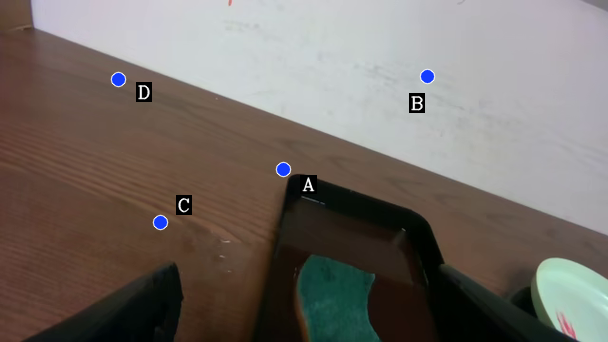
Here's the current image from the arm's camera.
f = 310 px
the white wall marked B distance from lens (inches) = 21.1
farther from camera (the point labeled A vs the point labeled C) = point labeled A
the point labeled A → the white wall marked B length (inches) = 12.1
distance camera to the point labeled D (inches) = 20.0
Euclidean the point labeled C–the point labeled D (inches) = 13.2
